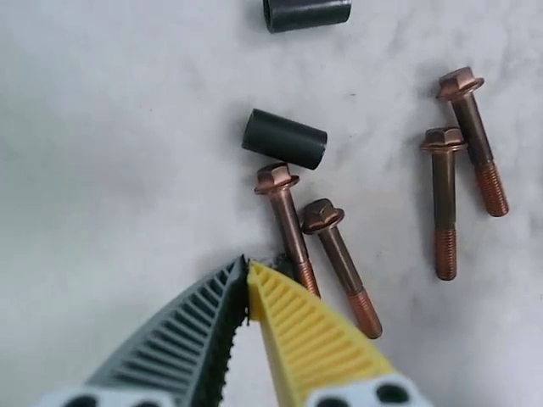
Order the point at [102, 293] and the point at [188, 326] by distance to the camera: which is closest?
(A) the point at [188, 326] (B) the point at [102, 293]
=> A
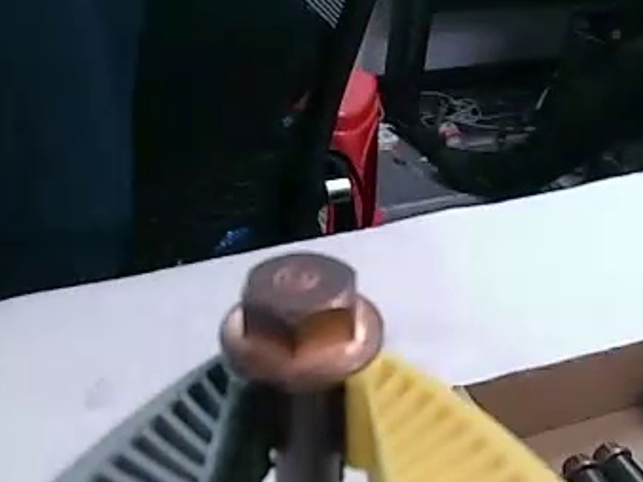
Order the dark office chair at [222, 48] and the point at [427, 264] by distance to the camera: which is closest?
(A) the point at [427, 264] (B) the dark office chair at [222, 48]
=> A
